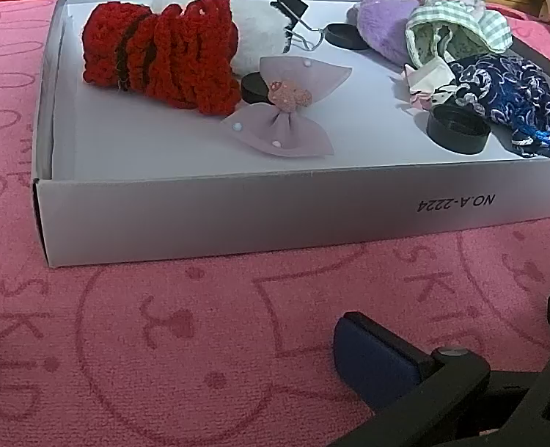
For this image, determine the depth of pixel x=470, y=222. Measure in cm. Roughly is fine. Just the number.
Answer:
21
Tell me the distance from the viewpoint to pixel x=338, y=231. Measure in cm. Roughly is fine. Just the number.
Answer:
19
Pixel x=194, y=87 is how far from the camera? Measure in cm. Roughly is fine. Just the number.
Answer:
25
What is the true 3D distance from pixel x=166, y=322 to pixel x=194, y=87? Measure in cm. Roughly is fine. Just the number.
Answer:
13
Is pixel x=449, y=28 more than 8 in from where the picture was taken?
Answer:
Yes
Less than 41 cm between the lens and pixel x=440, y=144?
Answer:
Yes
